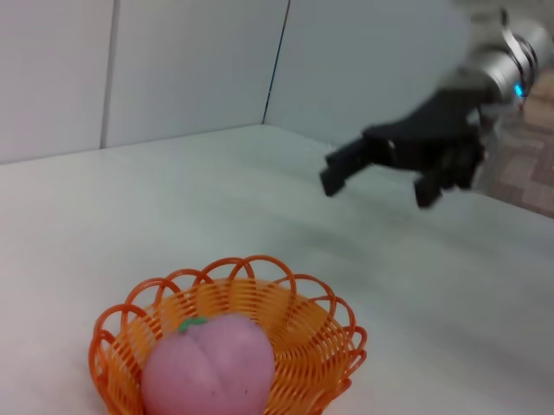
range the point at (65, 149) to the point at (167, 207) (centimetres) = 15.3
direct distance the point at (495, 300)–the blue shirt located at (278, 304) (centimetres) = No blue shirt in view.
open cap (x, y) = Not in frame.
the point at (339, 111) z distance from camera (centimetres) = 88.3
